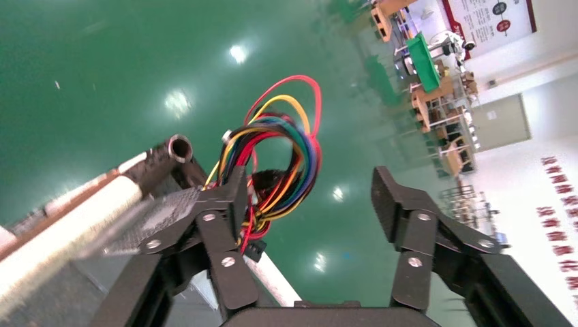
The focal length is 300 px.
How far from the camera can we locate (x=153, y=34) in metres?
1.411

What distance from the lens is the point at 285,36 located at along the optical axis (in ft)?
7.780

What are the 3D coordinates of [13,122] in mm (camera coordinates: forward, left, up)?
(943, 886, 143)

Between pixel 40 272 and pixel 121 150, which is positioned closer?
pixel 40 272

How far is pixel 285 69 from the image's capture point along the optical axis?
2.268 m

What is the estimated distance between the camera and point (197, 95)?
153.4 cm

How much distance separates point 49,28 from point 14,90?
285mm

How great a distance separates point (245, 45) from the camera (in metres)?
1.932

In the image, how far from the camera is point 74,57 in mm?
1119

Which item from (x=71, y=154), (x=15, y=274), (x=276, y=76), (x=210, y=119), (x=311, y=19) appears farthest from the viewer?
(x=311, y=19)

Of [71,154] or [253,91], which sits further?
[253,91]

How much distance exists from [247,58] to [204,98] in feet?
1.719

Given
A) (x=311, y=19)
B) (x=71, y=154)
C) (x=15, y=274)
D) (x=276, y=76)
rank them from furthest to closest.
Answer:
(x=311, y=19)
(x=276, y=76)
(x=71, y=154)
(x=15, y=274)

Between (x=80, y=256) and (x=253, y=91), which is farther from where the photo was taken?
(x=253, y=91)

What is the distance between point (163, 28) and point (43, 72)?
605 millimetres

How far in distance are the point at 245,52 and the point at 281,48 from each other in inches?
17.62

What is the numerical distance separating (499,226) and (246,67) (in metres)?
7.275

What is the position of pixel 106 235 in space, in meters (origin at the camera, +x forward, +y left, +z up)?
(0.248, 0.155, -0.058)

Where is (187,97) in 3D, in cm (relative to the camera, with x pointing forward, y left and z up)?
(148.4, 51.6, 34.9)

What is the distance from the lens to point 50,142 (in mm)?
1001

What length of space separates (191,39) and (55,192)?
1010 mm

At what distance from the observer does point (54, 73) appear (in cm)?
105.6

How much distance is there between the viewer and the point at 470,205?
7317 mm
